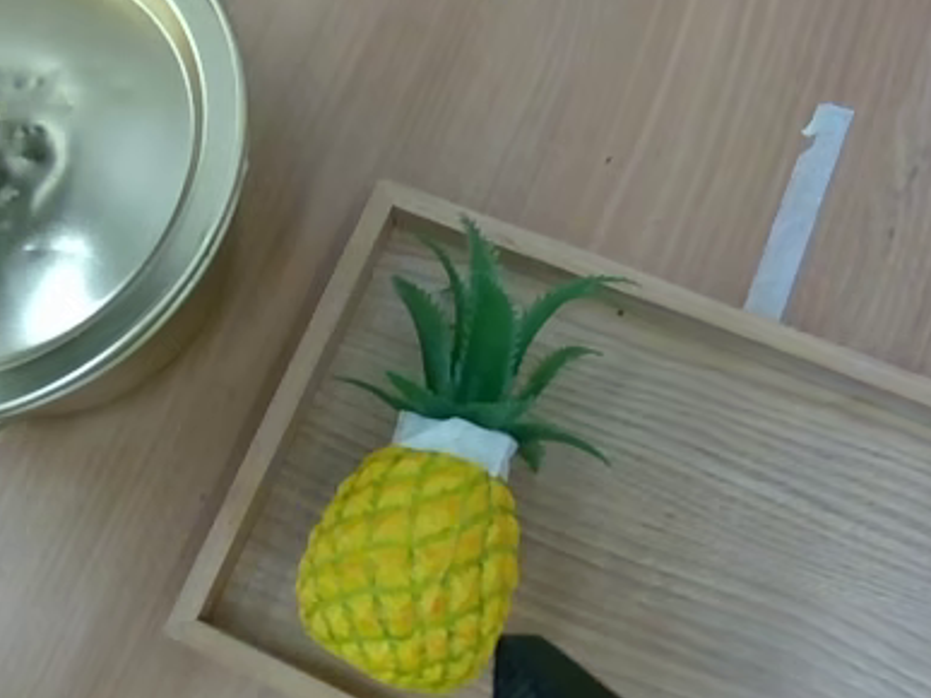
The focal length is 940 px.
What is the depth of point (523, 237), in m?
0.29
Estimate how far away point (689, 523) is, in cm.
28.2
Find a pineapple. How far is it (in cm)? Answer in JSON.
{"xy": [407, 576], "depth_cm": 23.1}
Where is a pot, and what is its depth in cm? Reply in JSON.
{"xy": [70, 6], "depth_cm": 27.9}
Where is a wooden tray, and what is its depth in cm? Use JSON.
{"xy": [828, 564], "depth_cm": 27.4}
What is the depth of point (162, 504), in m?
0.31
